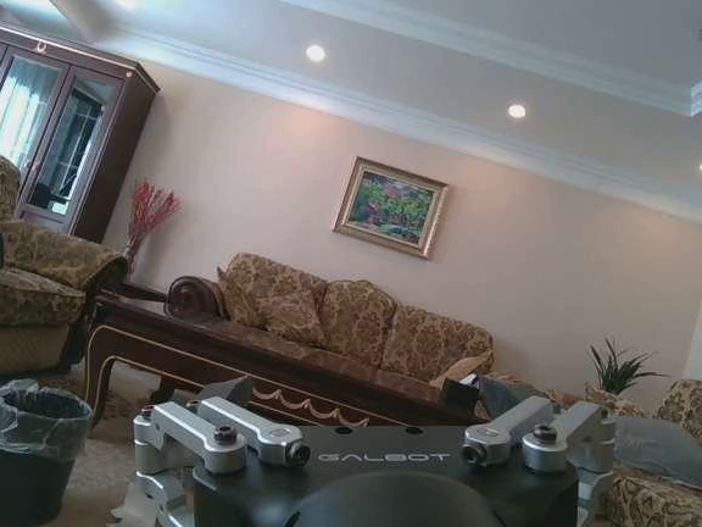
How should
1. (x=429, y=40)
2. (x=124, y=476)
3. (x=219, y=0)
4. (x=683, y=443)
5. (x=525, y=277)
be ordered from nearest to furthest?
(x=124, y=476) → (x=683, y=443) → (x=429, y=40) → (x=219, y=0) → (x=525, y=277)

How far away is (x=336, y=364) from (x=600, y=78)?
2441mm

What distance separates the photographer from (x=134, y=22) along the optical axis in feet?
12.786

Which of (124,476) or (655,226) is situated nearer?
(124,476)

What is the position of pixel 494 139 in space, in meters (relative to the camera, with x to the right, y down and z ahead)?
(1.162, -1.005, 3.897)

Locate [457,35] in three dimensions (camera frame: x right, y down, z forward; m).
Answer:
(0.656, -1.401, 2.958)

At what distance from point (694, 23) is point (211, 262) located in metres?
3.368

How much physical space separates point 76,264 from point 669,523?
8.573ft

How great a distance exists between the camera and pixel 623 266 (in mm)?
3787

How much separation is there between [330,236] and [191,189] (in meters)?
1.195

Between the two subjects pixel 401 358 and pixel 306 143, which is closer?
pixel 401 358

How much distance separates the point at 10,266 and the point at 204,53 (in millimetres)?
2515

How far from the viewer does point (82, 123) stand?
357.9 cm

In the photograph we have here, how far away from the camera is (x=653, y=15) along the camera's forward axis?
2.441 m

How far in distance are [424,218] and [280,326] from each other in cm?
147.2

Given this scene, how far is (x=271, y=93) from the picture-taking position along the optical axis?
396.1 centimetres

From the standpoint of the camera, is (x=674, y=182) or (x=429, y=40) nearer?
(x=429, y=40)

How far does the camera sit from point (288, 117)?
3938mm

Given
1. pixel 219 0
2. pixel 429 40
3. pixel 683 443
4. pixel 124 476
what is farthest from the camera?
pixel 219 0

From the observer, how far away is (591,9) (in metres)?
2.520

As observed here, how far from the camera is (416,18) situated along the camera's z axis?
116.89 inches

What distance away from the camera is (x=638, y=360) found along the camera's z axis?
3378 millimetres

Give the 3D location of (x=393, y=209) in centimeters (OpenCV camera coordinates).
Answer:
(33.4, -43.2, 383.0)
